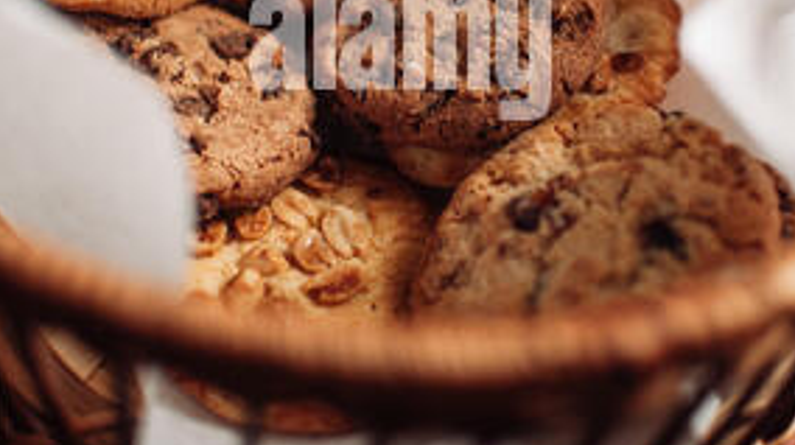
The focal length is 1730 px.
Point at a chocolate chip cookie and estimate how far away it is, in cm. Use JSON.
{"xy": [600, 214], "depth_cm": 33.2}
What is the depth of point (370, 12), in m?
0.38
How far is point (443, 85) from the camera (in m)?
0.37
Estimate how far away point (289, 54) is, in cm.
39.7
